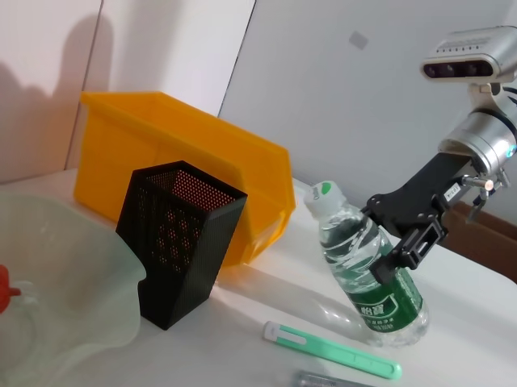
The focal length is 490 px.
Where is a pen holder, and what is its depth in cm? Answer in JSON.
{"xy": [179, 235], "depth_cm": 36.3}
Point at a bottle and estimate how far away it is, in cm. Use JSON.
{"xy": [363, 269], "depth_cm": 41.6}
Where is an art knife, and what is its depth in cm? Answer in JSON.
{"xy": [332, 351], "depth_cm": 42.5}
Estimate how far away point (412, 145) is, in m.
0.856
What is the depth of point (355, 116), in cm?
87.4
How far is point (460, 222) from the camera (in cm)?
249.8
